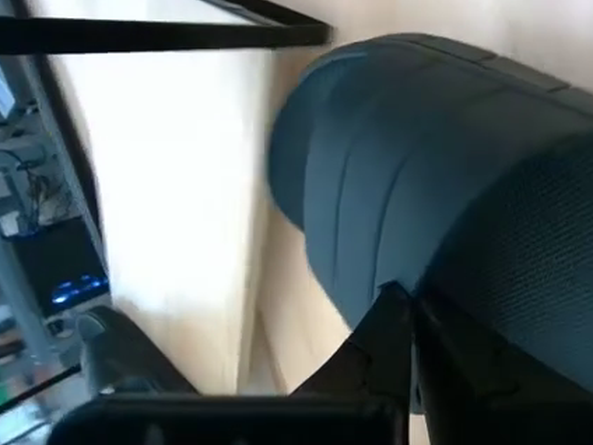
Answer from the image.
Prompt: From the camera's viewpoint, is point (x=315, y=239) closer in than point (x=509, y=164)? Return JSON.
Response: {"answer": false}

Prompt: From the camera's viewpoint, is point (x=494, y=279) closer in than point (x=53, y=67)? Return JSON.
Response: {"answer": true}

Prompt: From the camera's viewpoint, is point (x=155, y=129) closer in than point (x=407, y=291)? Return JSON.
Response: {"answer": false}

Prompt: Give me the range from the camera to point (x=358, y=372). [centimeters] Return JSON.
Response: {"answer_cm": 6.3}

